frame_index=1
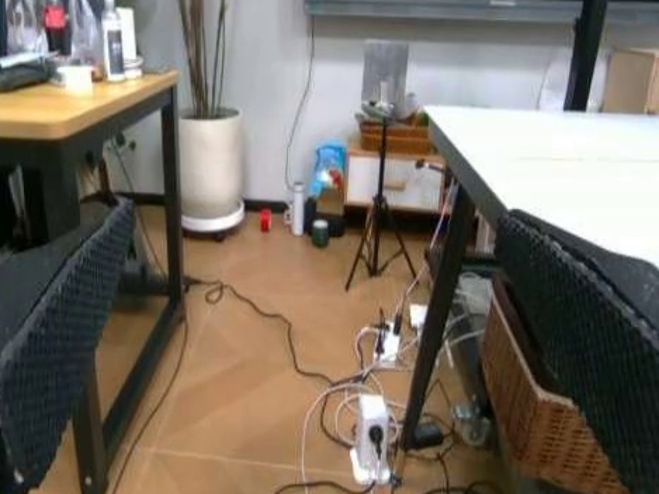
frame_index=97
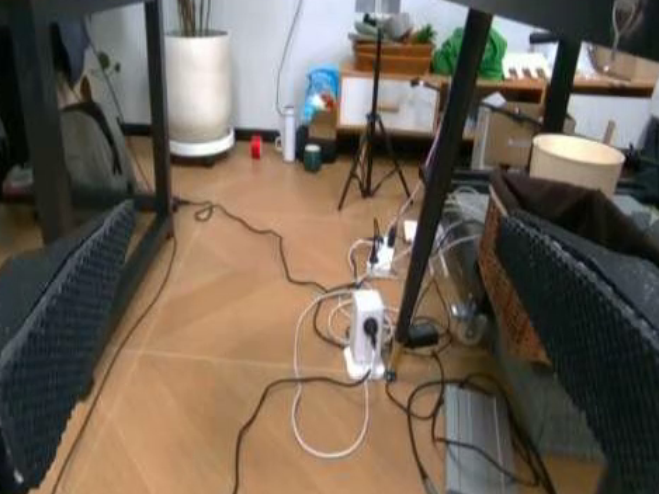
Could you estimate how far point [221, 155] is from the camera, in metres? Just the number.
2.43
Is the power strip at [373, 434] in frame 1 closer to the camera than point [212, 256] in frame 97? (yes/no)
yes
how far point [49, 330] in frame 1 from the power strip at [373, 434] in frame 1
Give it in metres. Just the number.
1.20
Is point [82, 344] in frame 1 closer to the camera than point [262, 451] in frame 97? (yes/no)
yes
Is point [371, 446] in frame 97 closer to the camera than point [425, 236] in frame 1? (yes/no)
yes
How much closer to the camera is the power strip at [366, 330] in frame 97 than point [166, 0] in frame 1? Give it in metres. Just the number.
1.25
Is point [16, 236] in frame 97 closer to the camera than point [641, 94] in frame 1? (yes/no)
yes
